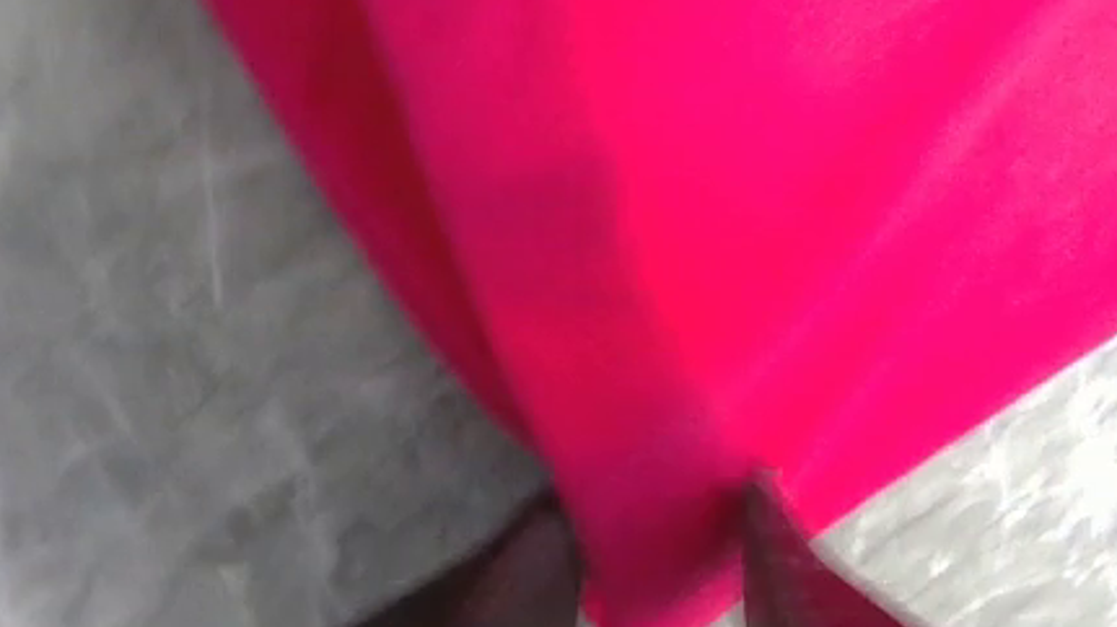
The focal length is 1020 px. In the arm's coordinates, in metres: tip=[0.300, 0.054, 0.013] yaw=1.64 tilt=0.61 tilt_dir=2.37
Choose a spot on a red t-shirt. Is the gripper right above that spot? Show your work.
Red t-shirt: pixel (908, 66)
Going straight down, the gripper lands at: (655, 500)
Offset right in the picture ~ 0.041 m
Offset up in the picture ~ 0.058 m
Picture right, in the arm's axes = (cos(yaw), sin(yaw)) = (cos(1.64), sin(1.64)) = (-0.069, 0.998)
Picture up, in the arm's axes = (-sin(yaw), cos(yaw)) = (-0.998, -0.069)
Move = offset right * picture right + offset up * picture up = 0.041 * (-0.069, 0.998) + 0.058 * (-0.998, -0.069) = (-0.061, 0.037) m
Target = tip + move = (0.300, 0.054) + (-0.061, 0.037) = (0.239, 0.091) m
Distance to move = sqrt((-0.061)**2 + 0.037**2) = 0.071 m
Lined up (within 0.02 m)? 0.071 >= 0.02, so no
